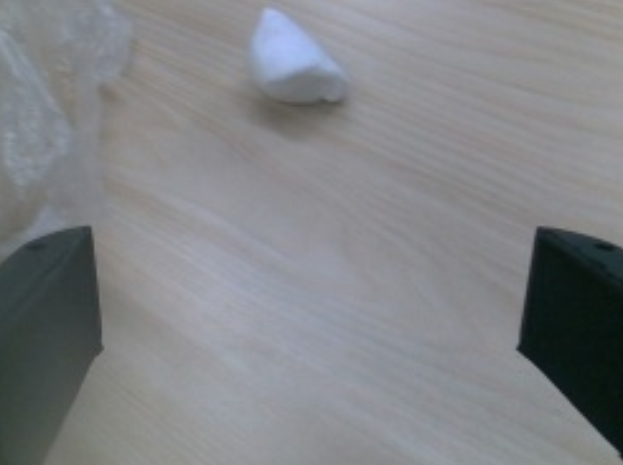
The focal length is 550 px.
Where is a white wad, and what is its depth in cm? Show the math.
Pixel: (296, 59)
Endpoints: (255, 33), (325, 103)
Apparent size = √((325 − 255)² + (103 − 33)²) = 99 px
Actual size ≈ 4.2 cm
Distance from the camera = focal length × actual size / apparent size = 550 × 4.2 / 99 = 23.3 cm
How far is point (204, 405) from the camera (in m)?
0.182
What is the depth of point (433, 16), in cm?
27.6
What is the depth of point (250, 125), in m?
0.248
